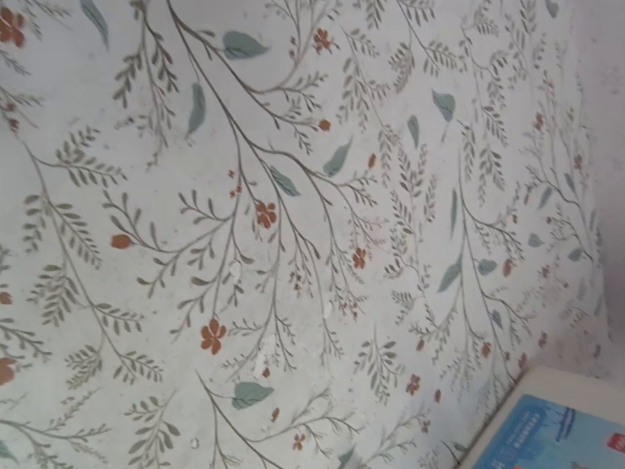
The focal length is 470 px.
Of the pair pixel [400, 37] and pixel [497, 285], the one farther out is pixel [497, 285].
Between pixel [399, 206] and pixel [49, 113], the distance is 26 centimetres.
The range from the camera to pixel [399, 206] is 37 centimetres.
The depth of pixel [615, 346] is 70 centimetres.
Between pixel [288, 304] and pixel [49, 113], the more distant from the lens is pixel [288, 304].
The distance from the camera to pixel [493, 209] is 46 centimetres.
